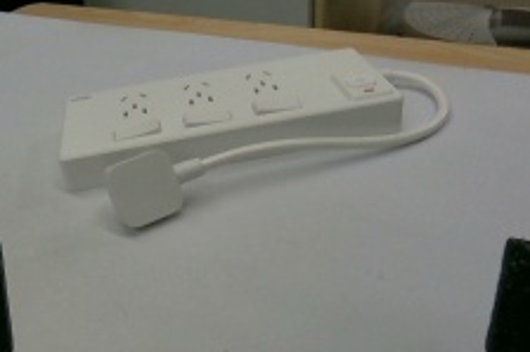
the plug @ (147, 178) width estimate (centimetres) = 3.7
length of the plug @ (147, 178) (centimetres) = 5.3
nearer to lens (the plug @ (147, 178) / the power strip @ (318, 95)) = plug
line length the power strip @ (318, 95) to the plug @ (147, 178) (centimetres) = 12.9
